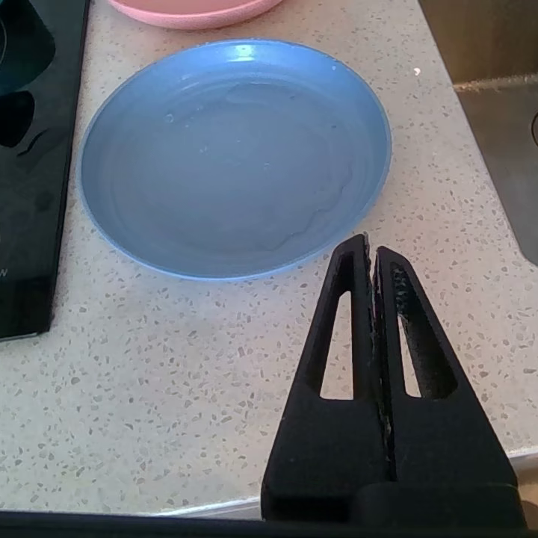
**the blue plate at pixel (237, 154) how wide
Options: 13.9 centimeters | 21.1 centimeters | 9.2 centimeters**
21.1 centimeters

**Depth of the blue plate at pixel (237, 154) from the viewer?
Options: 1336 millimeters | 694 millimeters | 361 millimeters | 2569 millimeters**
361 millimeters

